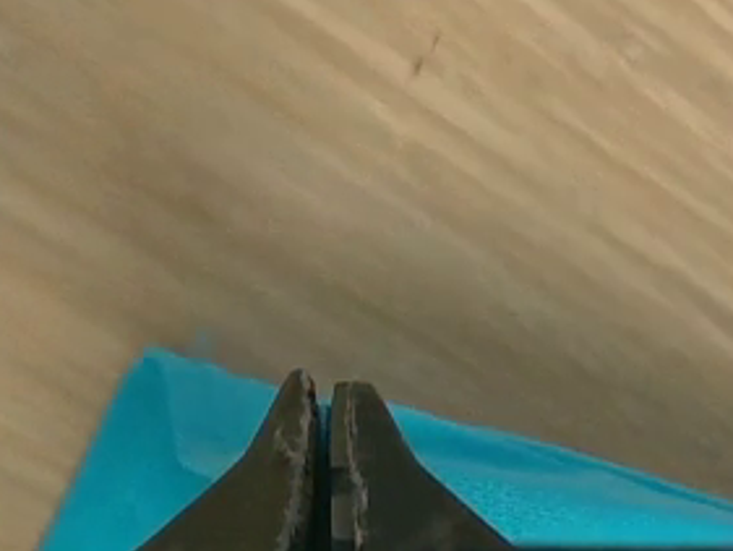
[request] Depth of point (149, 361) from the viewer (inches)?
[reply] Close to 9.5 inches.
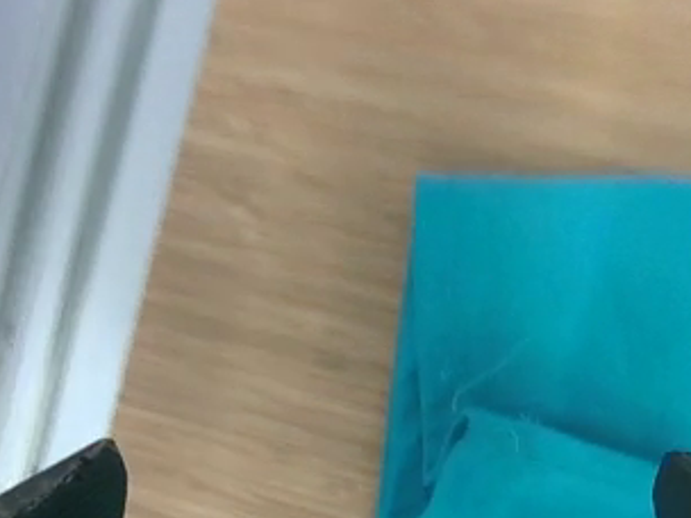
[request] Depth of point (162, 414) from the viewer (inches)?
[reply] Close to 10.0 inches.
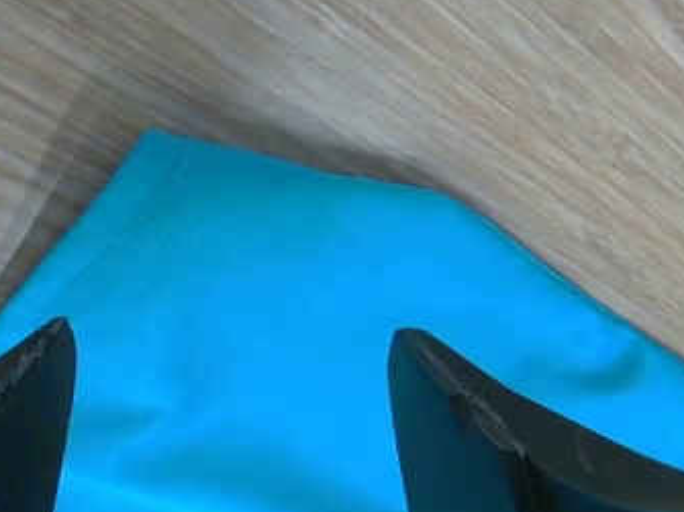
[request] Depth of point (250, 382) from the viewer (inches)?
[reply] Close to 8.6 inches.
